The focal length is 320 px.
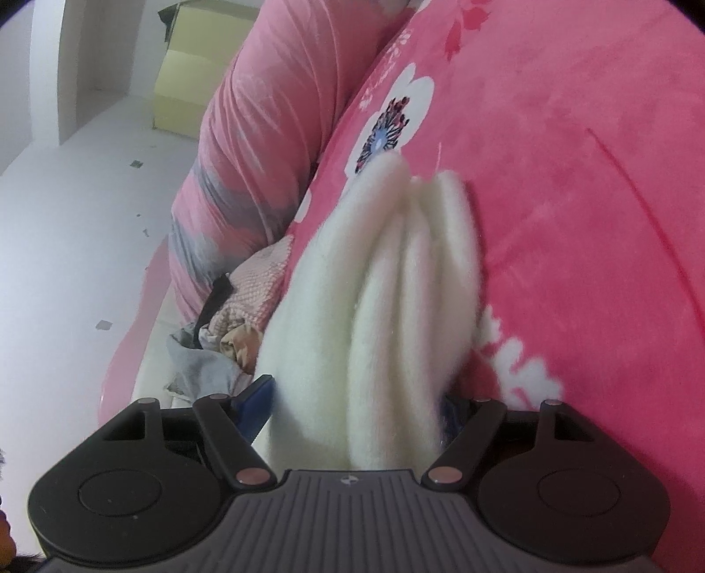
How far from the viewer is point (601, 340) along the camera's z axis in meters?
0.08

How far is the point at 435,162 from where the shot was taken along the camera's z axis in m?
0.24

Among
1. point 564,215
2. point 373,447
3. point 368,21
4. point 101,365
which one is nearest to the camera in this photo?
point 373,447

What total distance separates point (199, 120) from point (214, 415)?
251.6 cm

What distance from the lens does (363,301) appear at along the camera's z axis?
0.11 m

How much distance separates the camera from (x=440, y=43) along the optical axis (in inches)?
11.85

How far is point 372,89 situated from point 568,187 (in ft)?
1.75

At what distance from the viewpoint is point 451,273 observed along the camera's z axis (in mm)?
128

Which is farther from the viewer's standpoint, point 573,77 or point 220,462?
point 573,77

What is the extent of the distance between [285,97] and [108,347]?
1403 mm

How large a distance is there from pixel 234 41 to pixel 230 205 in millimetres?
1617

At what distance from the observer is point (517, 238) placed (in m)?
0.14

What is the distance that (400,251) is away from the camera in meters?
0.12

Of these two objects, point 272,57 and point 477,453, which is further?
point 272,57

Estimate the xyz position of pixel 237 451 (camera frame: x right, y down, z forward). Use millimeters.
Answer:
(-25, 33, 65)

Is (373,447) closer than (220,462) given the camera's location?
No

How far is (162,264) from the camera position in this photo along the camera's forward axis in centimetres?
156.7

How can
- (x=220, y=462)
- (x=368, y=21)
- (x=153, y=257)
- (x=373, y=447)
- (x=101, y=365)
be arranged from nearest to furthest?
(x=220, y=462) < (x=373, y=447) < (x=368, y=21) < (x=101, y=365) < (x=153, y=257)

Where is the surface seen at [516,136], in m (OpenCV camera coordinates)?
(0.094, -0.094, 0.152)

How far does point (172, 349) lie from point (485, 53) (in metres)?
0.84

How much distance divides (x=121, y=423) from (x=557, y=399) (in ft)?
0.43

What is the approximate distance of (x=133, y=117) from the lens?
1967mm

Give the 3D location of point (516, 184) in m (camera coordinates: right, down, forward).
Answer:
(0.084, -0.061, 0.145)
